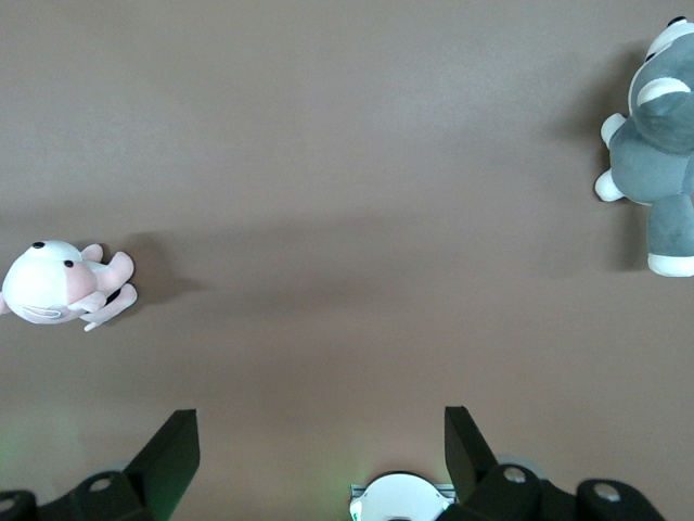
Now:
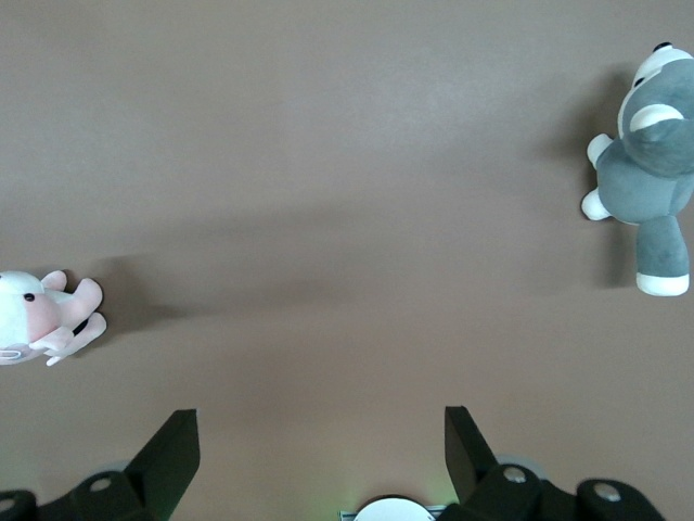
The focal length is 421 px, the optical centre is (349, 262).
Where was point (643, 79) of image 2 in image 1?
[654, 54]
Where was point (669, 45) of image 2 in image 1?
[683, 19]
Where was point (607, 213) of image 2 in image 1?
[620, 193]
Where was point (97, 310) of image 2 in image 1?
[128, 282]
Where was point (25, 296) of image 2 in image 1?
[65, 263]
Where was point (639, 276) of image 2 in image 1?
[650, 256]
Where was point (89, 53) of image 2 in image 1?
[125, 43]
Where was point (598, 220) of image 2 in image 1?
[611, 202]
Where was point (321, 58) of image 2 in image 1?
[337, 42]
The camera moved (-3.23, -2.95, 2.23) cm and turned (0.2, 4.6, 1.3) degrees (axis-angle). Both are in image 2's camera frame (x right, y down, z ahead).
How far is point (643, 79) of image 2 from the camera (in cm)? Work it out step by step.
In image 1: (654, 54)
Lens distortion: small
Corrected for the turn = (654, 54) rotated by (-0.2, -4.6, -1.3) degrees = (600, 60)
Disparity in x = 600 - 643 = -43 px
Pixels from centre = 600 - 349 = 251 px
Depth = (focal length · move right - pixels from centre · move ahead) / disparity = (421 · (-3.23) - 251 · 2.23) / (-43) = (-1359.83 - 559.73) / (-43) = -1919.56 / (-43) = 44.6 cm
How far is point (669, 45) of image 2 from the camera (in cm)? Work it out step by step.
In image 1: (683, 19)
Lens distortion: small
Corrected for the turn = (683, 19) rotated by (-0.2, -4.6, -1.3) degrees = (625, 28)
Disparity in x = 625 - 669 = -44 px
Pixels from centre = 625 - 349 = 276 px
Depth = (focal length · move right - pixels from centre · move ahead) / disparity = (421 · (-3.23) - 276 · 2.23) / (-44) = (-1359.83 - 615.48) / (-44) = -1975.31 / (-44) = 44.9 cm
